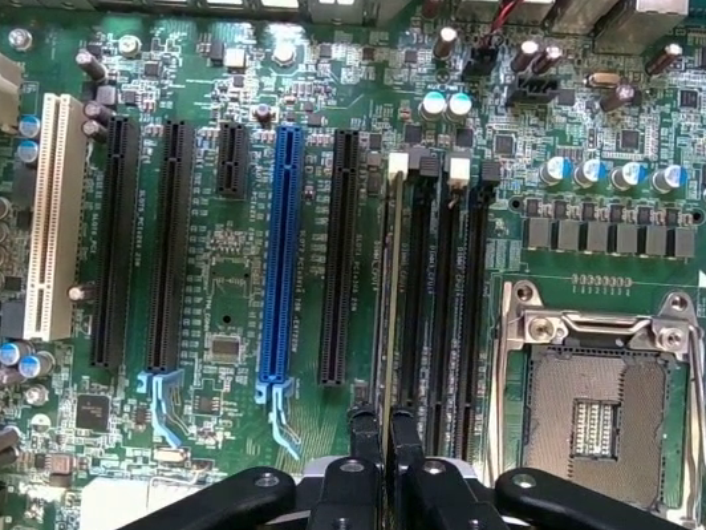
**Let me know how far beyond the point at (246, 510) the square silver socket at pixel (599, 407) sits along the viewing direction. Give it in millimetres. Digits only.**
94

**Find the distance between the ram at pixel (386, 287) and the camera. Give it in millimetres. Digits only.**
186

**Is the point at (159, 23) nearer than 100 mm to the camera or not? (yes/no)**
no

**What's the range from the camera to the point at (625, 153)? Give it in millimetres. Digits only.**
193

**How far is the green motherboard at pixel (234, 287) from where the picture was taken? Give it in millimetres. Digits only.**
190

**Find the distance between the point at (340, 350) and the camera. Give it in millimetres. Digits only.**
182

